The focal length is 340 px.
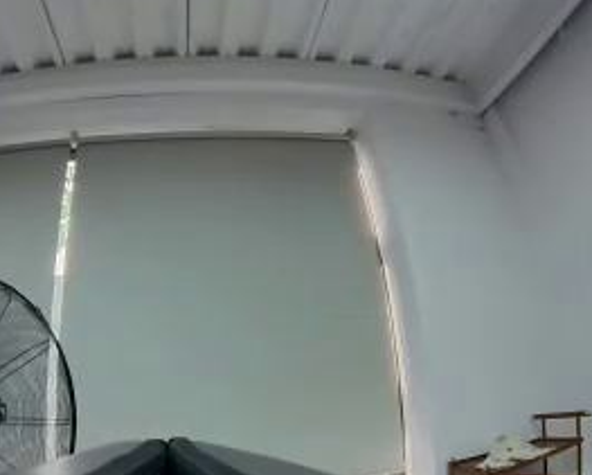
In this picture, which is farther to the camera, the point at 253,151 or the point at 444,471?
the point at 253,151

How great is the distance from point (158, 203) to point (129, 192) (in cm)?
20.6

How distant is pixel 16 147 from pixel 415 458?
324.2 cm

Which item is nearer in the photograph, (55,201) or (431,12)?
(55,201)

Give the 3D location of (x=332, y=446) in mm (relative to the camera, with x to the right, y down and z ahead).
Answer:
(258, 1116, 1743)

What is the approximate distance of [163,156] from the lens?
2.11m

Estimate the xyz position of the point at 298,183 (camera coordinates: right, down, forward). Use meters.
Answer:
(0.021, -0.356, 2.333)

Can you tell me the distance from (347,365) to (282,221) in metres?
0.93

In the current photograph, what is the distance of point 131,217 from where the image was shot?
1874 millimetres

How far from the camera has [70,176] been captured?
1854mm

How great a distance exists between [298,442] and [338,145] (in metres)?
1.98

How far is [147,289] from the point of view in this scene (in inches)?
68.40

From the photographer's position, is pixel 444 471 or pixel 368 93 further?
pixel 368 93

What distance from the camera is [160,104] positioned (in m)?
2.06

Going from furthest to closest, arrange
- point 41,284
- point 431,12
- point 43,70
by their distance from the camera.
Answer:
point 431,12
point 43,70
point 41,284

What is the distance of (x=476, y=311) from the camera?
2111 millimetres

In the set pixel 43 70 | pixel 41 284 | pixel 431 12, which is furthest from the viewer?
pixel 431 12

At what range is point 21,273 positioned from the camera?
152.2 centimetres

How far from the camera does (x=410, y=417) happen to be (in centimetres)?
191.8

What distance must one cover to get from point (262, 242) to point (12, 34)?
6.726ft

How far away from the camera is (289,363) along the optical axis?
1843 millimetres

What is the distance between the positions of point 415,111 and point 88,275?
2.58 meters

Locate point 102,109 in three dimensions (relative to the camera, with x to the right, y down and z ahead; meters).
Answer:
(-1.198, -0.885, 1.927)
